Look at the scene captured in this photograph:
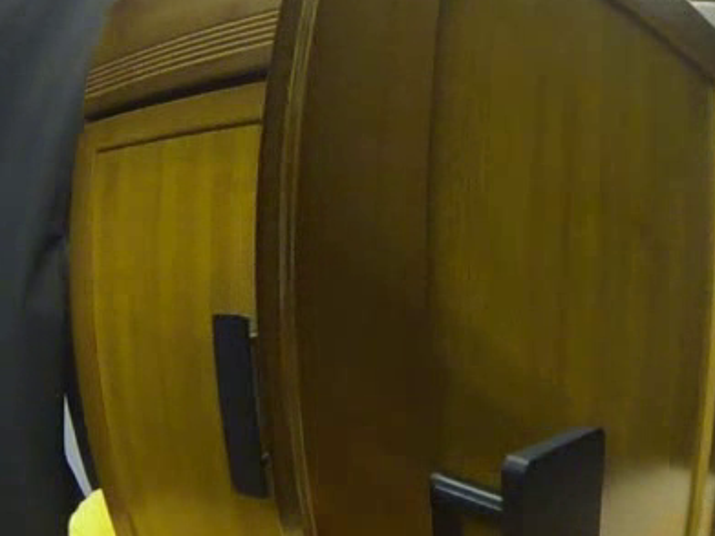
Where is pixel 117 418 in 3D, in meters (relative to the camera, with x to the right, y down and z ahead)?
(-0.235, 0.144, 0.509)

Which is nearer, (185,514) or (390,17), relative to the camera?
(390,17)

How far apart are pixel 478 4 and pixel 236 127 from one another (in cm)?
30.8

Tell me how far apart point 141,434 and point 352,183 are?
454 millimetres

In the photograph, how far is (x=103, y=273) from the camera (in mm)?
504

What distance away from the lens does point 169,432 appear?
1.562 ft

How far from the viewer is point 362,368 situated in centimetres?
13.2

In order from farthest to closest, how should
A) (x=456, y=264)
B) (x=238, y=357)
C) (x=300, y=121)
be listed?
(x=238, y=357)
(x=456, y=264)
(x=300, y=121)

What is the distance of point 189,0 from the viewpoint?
472 millimetres

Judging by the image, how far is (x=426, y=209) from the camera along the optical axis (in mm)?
144

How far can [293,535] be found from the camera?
126 mm

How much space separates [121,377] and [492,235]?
44.2cm

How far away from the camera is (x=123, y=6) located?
1.697ft

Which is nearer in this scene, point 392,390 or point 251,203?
point 392,390

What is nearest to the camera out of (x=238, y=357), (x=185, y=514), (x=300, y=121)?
(x=300, y=121)

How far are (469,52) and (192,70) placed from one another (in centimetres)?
36.8

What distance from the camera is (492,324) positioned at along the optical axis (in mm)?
157

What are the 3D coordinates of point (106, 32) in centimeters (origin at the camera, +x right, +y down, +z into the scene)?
(-27.7, -27.0, 52.2)

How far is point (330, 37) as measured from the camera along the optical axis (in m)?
0.12

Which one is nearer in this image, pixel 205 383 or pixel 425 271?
pixel 425 271

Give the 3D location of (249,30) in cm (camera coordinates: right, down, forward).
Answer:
(-9.9, -21.1, 43.3)

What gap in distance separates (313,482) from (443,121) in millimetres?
103

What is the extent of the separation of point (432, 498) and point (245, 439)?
0.27 metres
